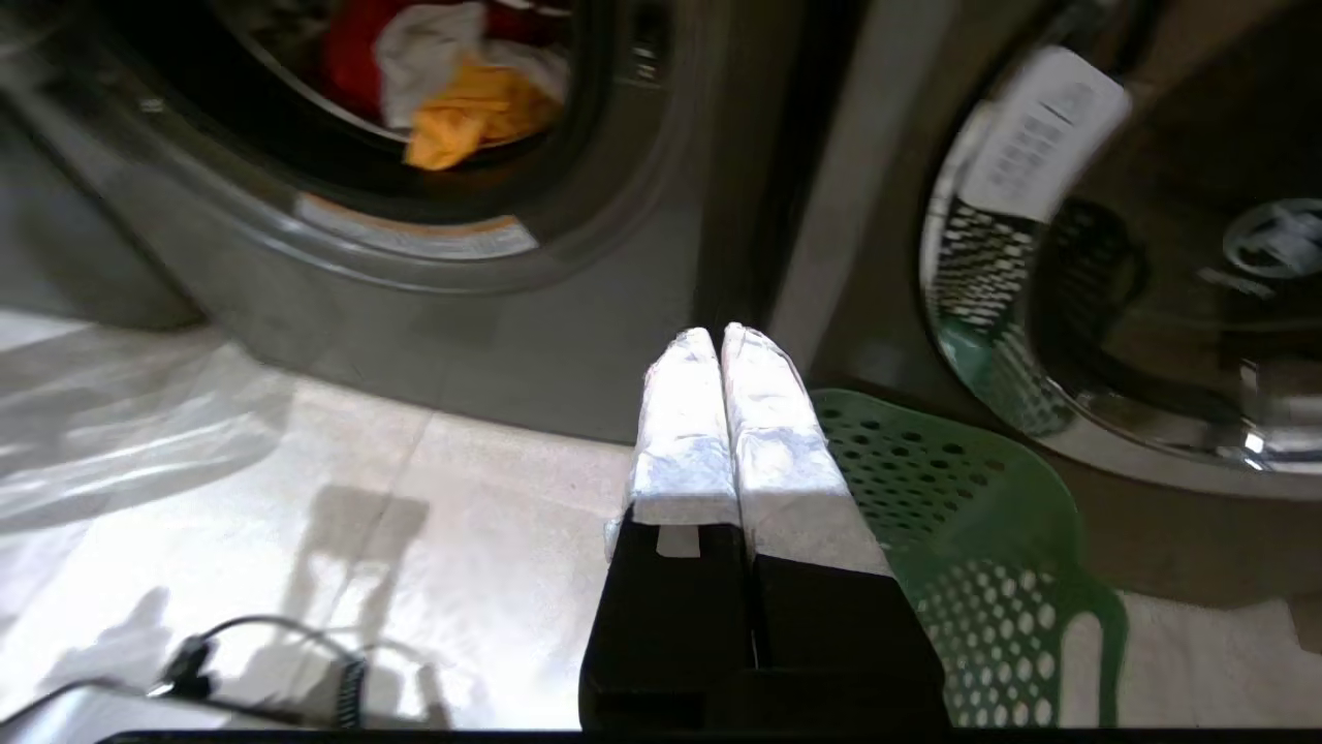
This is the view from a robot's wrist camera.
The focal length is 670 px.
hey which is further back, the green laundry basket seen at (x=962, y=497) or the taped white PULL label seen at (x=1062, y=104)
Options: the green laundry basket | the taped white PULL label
the green laundry basket
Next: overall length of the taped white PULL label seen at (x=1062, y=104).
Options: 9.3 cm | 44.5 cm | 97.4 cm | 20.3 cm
9.3 cm
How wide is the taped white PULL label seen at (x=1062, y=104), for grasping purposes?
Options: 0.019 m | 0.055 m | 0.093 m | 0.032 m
0.055 m
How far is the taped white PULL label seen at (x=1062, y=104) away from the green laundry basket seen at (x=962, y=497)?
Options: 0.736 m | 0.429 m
0.429 m
